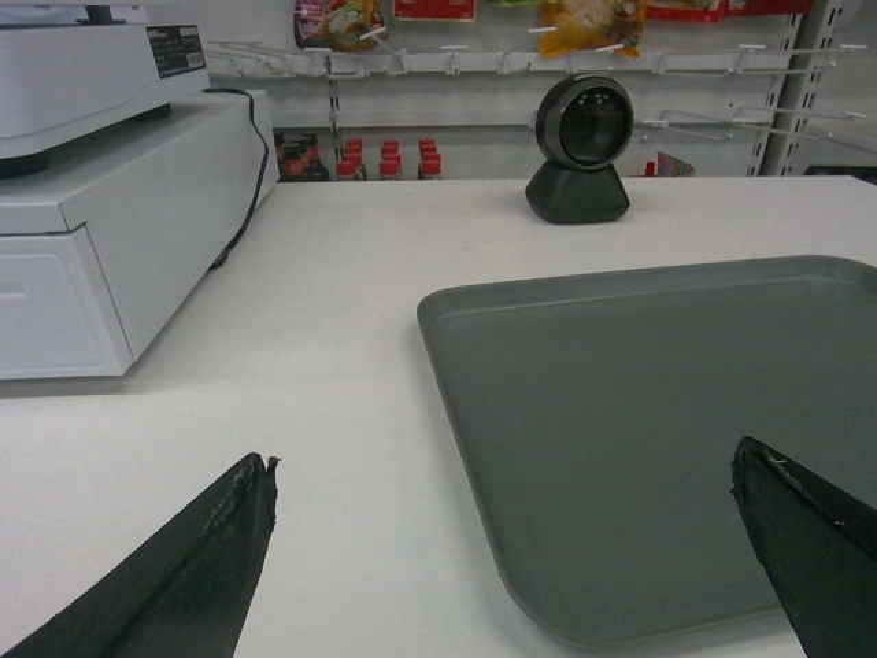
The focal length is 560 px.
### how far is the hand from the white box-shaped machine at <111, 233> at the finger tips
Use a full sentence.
From the end effector fingertips to the white box-shaped machine at <111, 233> it is 0.280 meters.

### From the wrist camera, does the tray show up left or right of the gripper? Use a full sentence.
Aligning the TCP with the tray requires a shift to the right.

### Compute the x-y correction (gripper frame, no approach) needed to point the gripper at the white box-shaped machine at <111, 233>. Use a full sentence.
To center the white box-shaped machine at <111, 233> on the tool axis, the gripper moves 0.185 meters to the left and 0.030 meters down.

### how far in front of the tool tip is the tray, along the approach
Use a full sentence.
Only counting the approach direction, the tray is forward of the fingertip plane by 0.161 meters.

